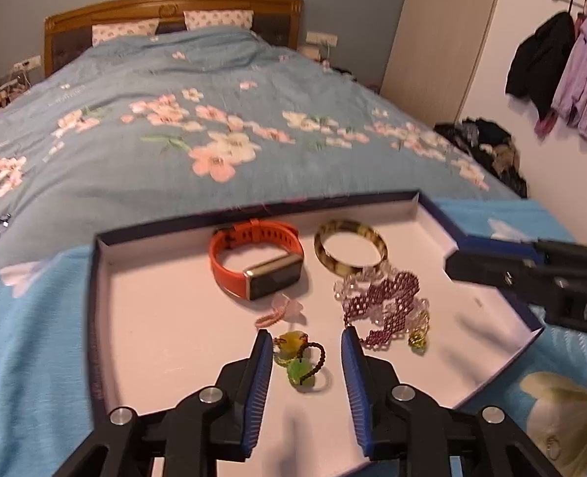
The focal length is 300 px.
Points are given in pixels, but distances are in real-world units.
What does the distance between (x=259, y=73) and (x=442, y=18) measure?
158.8 cm

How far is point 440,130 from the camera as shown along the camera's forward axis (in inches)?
61.25

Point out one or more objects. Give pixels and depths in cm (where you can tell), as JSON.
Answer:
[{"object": "shallow white-lined box lid", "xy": [140, 317], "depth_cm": 17.0}, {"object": "tangled purple bead necklace", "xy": [384, 310]}, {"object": "rubbery orange watch", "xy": [253, 258]}, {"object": "bed", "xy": [204, 105], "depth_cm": 66.7}, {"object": "glossy mottled bangle", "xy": [350, 249]}, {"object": "small green-and-amber charm", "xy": [298, 364], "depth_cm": 15.4}]

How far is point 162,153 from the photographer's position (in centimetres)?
40.7

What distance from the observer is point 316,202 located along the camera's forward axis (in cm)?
24.6

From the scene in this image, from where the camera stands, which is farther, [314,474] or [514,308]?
[514,308]

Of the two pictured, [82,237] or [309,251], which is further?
[82,237]

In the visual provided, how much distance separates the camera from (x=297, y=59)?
1.452 metres

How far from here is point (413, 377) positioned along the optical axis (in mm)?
165

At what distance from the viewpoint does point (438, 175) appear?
1.986ft

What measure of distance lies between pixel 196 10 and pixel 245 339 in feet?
6.753

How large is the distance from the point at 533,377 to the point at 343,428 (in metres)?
0.170

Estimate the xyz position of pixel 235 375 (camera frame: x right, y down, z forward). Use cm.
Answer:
(-1.9, 4.3, 8.8)

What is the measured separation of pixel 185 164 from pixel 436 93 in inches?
80.89

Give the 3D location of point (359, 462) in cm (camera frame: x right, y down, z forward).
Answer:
(3.4, 11.6, 12.4)

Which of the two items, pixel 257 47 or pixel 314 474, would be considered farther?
pixel 257 47

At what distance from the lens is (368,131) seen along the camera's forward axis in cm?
76.7

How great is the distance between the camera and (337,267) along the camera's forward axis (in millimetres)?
221
